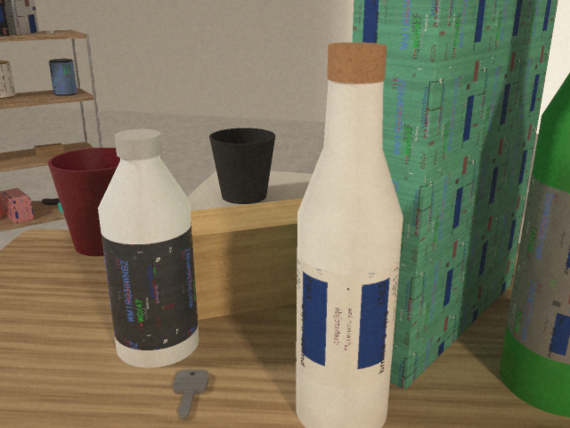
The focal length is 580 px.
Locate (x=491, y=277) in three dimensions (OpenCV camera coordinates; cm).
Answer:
(17.3, 5.4, 48.3)

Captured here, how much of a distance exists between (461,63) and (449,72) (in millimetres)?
16

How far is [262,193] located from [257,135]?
81 millimetres

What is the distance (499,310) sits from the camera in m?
0.493

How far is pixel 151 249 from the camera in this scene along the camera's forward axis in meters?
0.389

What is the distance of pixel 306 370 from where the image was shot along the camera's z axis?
348 mm

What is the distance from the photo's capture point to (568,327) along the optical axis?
35.0cm

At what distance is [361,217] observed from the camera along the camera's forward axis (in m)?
0.302

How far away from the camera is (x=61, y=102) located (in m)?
1.844

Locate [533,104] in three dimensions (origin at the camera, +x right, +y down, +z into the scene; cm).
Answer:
(19.8, -8.7, 45.6)

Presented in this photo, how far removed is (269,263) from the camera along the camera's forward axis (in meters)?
0.483

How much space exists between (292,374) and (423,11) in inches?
10.10

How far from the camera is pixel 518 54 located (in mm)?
406

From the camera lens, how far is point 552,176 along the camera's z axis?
0.335m

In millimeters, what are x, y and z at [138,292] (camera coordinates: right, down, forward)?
(-100, 53, 399)

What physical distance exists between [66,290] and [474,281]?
0.356m
